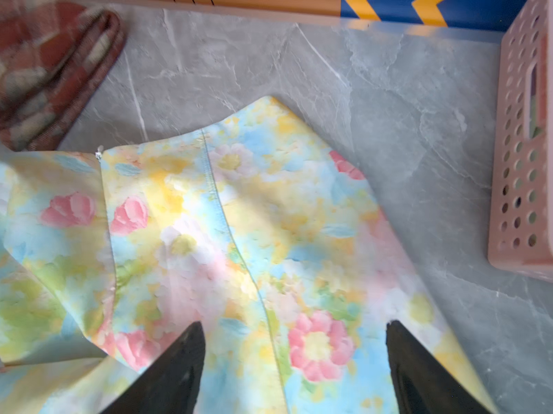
1. whats the distance gripper tips -> the floral skirt
A. 10.7 inches
B. 4.9 inches
B
2. whats the distance gripper tips -> the pink basket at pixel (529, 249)
A. 6.7 inches
B. 2.1 inches
C. 1.2 inches
D. 3.8 inches
A
